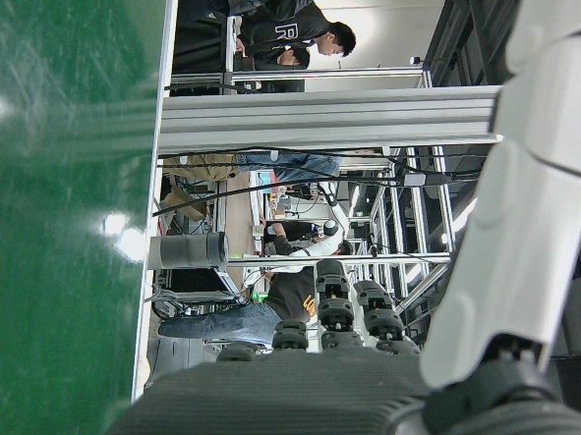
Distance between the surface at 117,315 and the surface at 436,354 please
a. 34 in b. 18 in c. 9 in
c.
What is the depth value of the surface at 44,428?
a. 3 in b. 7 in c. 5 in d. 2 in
b.
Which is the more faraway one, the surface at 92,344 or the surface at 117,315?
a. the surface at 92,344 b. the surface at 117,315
b.
